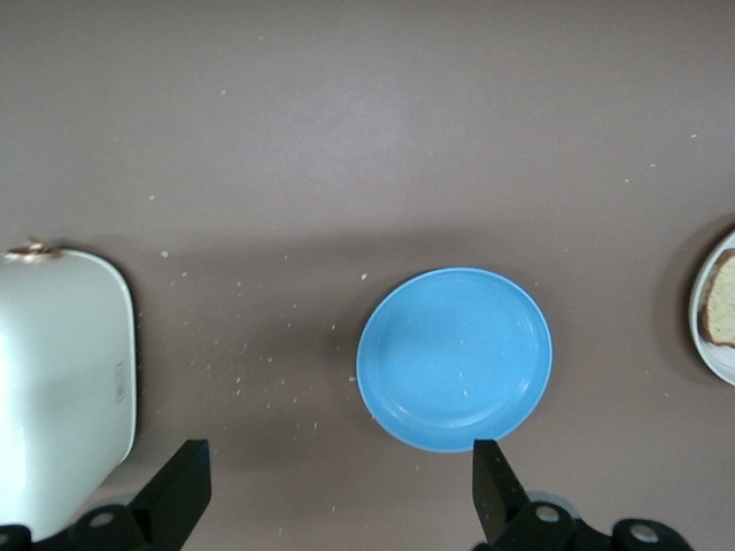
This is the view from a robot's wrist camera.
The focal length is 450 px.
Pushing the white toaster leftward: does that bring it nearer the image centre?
no
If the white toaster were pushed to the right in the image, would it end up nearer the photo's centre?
yes
